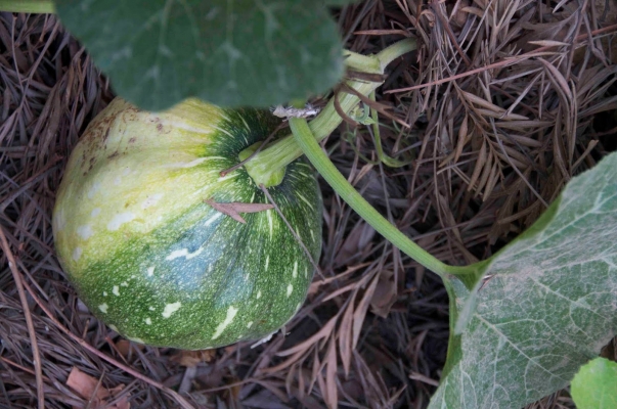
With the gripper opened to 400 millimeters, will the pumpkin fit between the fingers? yes
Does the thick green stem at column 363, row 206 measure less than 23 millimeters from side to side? yes
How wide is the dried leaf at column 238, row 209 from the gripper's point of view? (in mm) 13 millimeters
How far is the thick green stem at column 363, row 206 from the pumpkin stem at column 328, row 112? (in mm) 71 millimeters
